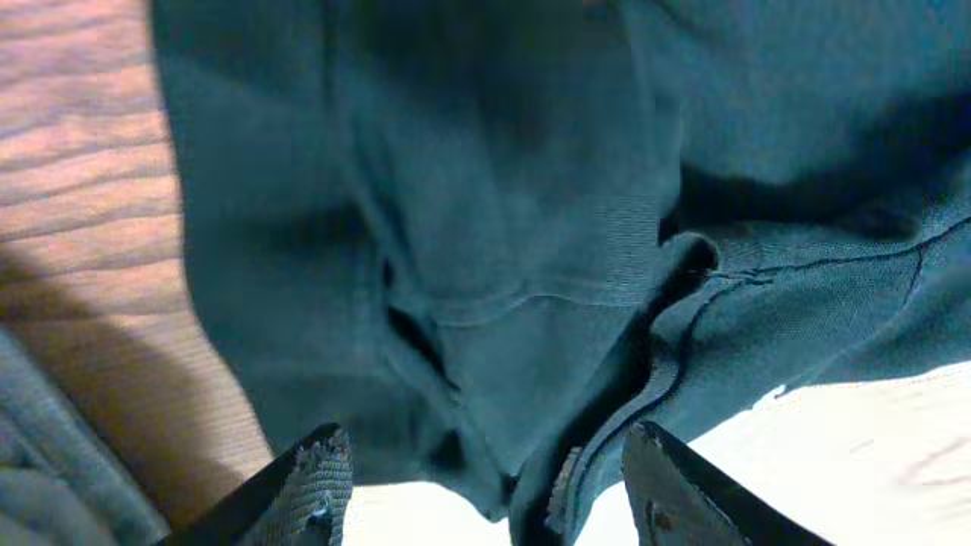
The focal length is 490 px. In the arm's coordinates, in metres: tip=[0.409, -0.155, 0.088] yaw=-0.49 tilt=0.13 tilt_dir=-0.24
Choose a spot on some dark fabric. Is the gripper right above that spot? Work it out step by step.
Dark fabric: pixel (436, 282)
Going straight down, the gripper lands at: (456, 275)
Gap right in the image ≈ -0.006 m
Gap up in the image ≈ -0.003 m
Image right, in the arm's axes = (cos(yaw), sin(yaw)) = (cos(-0.49), sin(-0.49)) = (0.882, -0.471)
Image up, in the arm's axes = (-sin(yaw), cos(yaw)) = (0.471, 0.882)
Move = gap right · image right + gap up · image up = -0.006 · (0.882, -0.471) + (-0.003) · (0.471, 0.882) = (-0.007, 0.000) m
Goal = tip + move = (0.409, -0.155) + (-0.007, 0.000) = (0.402, -0.155) m
Distance to move = √((-0.007)² + 0.000²) = 0.007 m
Lined up (within 0.02 m)? 0.007 < 0.02, so yes
